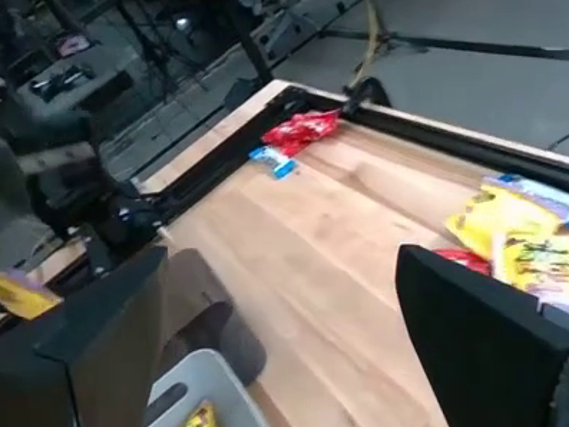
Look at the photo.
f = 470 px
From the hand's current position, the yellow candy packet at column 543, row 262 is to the right.
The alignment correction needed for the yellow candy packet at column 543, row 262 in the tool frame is 22.6 cm to the right and 13.1 cm down.
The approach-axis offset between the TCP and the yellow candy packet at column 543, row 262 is 22.6 cm.
